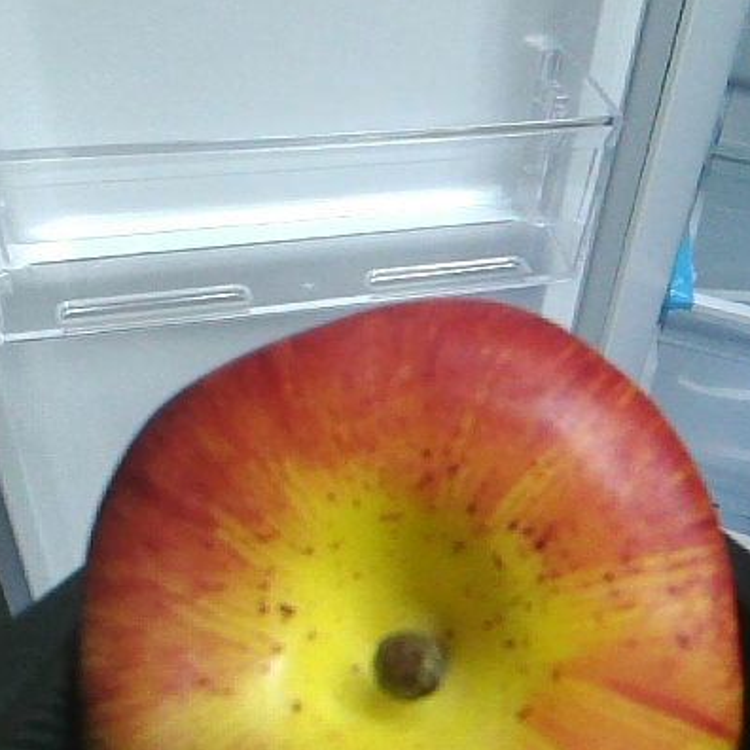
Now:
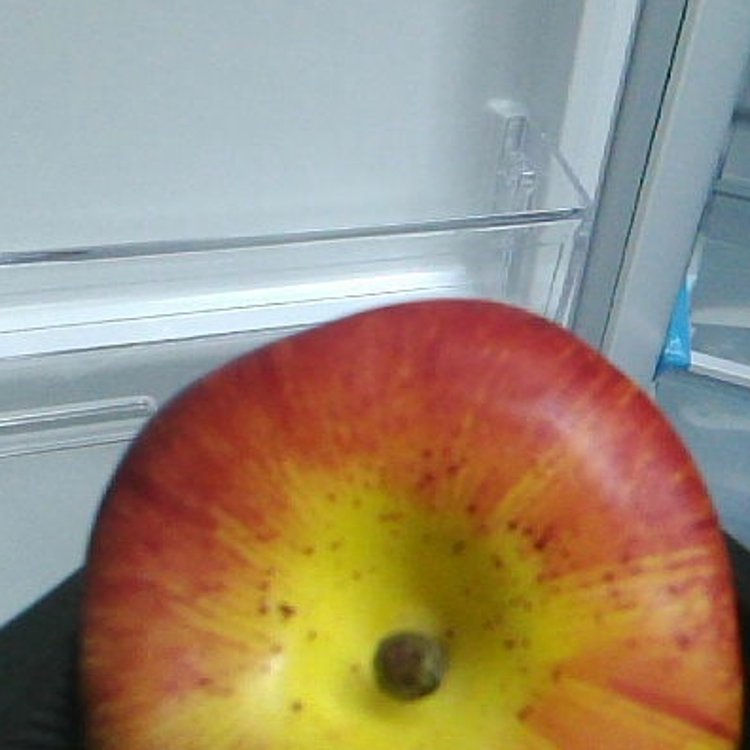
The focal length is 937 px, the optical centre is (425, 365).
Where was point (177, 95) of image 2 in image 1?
[271, 25]
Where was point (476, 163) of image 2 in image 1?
[513, 91]
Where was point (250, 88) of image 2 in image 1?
[330, 20]
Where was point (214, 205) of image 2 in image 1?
[296, 122]
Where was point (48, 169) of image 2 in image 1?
[165, 87]
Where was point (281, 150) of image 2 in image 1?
[352, 75]
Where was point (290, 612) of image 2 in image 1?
moved
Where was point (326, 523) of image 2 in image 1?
moved
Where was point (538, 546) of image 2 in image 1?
moved
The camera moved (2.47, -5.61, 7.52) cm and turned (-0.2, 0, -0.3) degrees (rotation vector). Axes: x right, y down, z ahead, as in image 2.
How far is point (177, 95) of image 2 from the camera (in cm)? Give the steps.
Match in image 1: (271, 25)
Lens distortion: small
Without the rotation = (271, 25) rotated by (0.2, 0, 0.3) degrees = (273, 20)
Shift in x = 273 - 177 = 96 px
Pixels from centre = 273 - 425 = -152 px
Depth = (focal length * move right - pixels from centre * move ahead) / shift = (937 * 2.47 - (-152) * 7.52) / 96 = (2314.39 - (-1143.04)) / 96 = 3457.43 / 96 = 36.0 cm
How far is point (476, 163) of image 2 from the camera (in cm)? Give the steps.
Match in image 1: (513, 91)
Lens distortion: small
Without the rotation = (513, 91) rotated by (0.2, 0, 0.3) degrees = (515, 88)
Shift in y = 88 - 163 = -75 px
Pixels from centre = 88 - 365 = -277 px
Depth = (focal length * move down - pixels from centre * move ahead) / shift = (937 * (-5.61) - (-277) * 7.52) / (-75) = (-5256.57 - (-2083.04)) / (-75) = -3173.53 / (-75) = 42.3 cm
